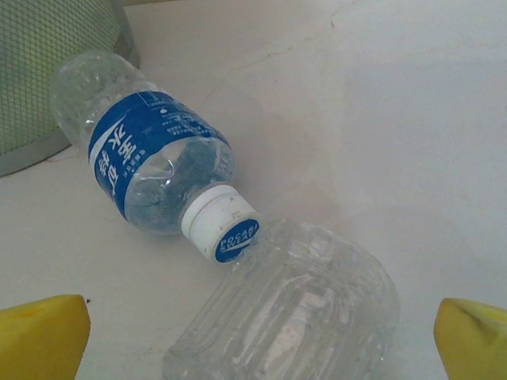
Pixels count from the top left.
Prompt: Panning which way, right or left, would bring the bin at pixel [37, 64] through the centre of the view before it exits?
Response: left

Prompt: Were the blue-labelled bottle at pixel [156, 166] dragged directly toward the gripper, would it drift right or left in this view?
Response: right

